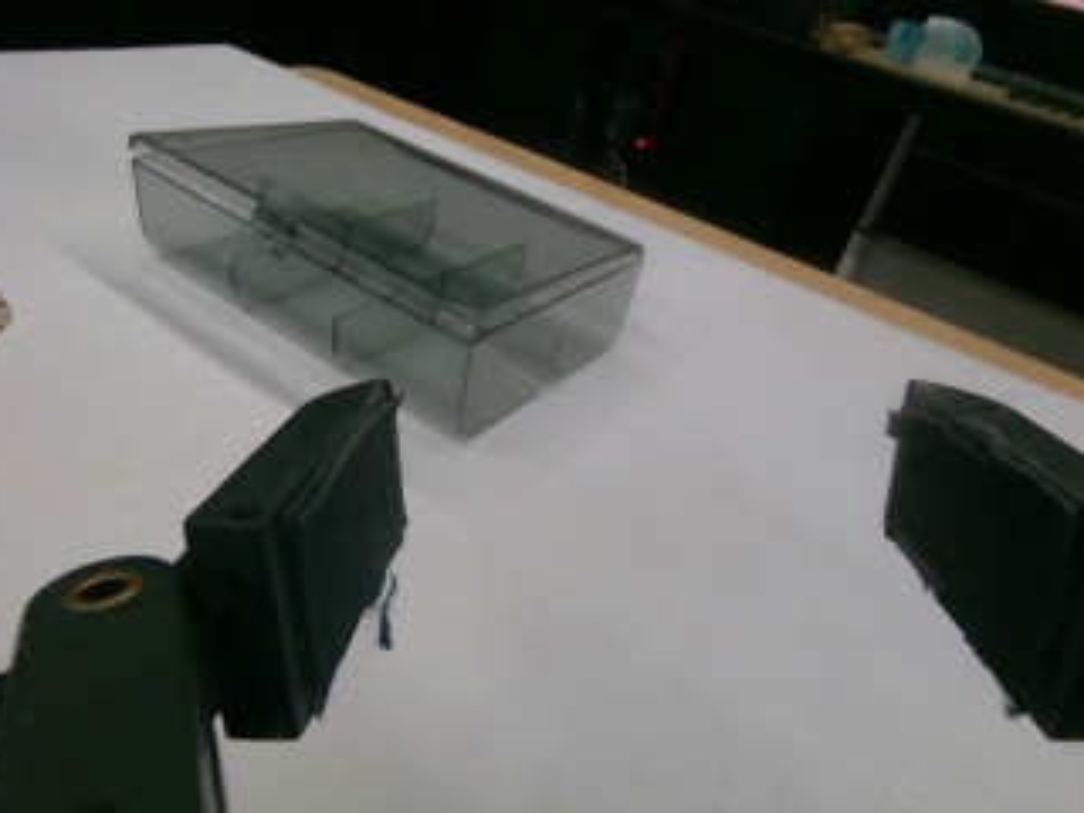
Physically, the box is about 8.2 inches in length.
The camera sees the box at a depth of 9.8 inches.
